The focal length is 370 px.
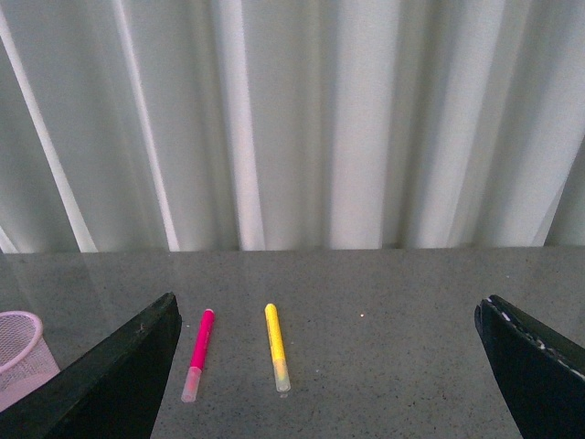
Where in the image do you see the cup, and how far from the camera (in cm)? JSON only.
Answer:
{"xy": [18, 357], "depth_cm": 32.4}

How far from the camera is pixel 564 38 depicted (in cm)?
49.5

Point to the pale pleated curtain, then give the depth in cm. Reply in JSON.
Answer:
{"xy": [292, 119], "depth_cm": 56.0}

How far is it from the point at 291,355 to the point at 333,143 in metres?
0.322

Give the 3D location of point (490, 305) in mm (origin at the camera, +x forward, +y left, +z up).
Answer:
(94, -51, -21)

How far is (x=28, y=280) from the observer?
1.953 feet

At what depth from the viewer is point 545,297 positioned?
0.533m

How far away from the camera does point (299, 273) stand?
1.962ft

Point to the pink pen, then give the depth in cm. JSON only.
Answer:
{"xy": [199, 353], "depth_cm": 44.2}

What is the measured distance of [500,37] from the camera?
479mm

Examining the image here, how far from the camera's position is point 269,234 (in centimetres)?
64.6

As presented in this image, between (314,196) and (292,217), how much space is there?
0.177 feet

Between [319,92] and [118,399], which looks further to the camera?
[319,92]

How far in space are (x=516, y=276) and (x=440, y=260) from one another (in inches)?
4.61

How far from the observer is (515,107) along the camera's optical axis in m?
0.568

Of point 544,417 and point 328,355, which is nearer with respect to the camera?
point 544,417

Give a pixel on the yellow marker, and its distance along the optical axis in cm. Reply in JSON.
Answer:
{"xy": [275, 346], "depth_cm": 45.0}

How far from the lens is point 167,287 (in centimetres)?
57.3

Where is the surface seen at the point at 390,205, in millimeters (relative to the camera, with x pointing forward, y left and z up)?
(646, -173, 33)

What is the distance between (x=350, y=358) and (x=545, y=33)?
0.523 m

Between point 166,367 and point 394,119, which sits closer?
point 166,367
